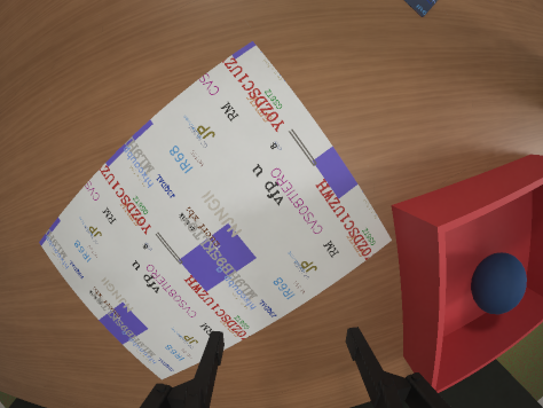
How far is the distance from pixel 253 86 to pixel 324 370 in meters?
0.293

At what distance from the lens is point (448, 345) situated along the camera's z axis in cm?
23.9

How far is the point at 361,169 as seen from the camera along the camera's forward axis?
215mm

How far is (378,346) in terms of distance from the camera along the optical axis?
0.254m

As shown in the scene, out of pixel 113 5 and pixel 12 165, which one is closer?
pixel 113 5

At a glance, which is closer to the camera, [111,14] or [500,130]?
[111,14]

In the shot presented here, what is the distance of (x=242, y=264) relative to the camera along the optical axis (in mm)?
227

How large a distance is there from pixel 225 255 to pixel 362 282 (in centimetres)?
12.8

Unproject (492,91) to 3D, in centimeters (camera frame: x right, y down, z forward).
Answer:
(23.6, -11.9, 20.3)

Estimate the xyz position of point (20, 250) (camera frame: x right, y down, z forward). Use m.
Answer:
(-0.297, 0.057, 0.217)

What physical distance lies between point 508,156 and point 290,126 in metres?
0.251

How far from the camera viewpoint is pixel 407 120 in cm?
20.8

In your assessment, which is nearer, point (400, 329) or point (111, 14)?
point (111, 14)

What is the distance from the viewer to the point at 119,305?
0.762ft

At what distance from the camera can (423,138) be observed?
21.1 cm

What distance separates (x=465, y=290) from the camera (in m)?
0.243

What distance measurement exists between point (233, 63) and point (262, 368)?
11.60 inches
